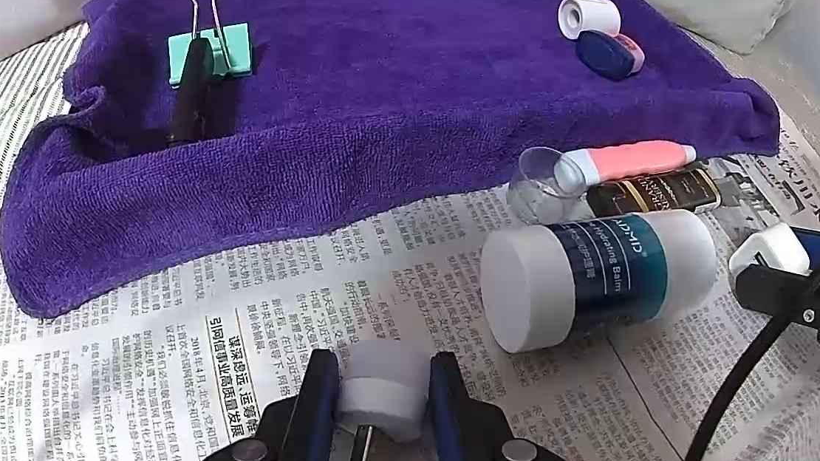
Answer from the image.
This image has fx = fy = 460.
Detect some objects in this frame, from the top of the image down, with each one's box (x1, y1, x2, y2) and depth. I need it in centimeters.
1. dark blue eraser: [575, 30, 644, 81]; 21.4 cm
2. clear plastic cup: [507, 147, 587, 225]; 16.6 cm
3. white plastic jar: [480, 211, 717, 353]; 11.1 cm

